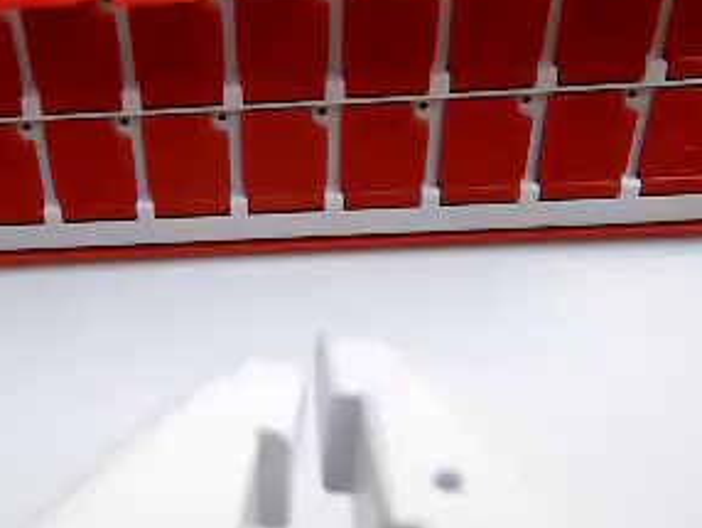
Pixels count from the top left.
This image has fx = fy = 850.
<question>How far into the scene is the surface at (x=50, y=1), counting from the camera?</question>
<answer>~0.222 m</answer>
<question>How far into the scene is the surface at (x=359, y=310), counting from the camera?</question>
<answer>~0.293 m</answer>
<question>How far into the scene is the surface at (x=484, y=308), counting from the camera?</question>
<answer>~0.297 m</answer>
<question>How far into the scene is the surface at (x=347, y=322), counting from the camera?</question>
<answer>~0.291 m</answer>
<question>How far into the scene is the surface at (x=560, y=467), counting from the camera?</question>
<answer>~0.282 m</answer>
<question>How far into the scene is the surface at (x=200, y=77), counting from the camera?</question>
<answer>~0.254 m</answer>
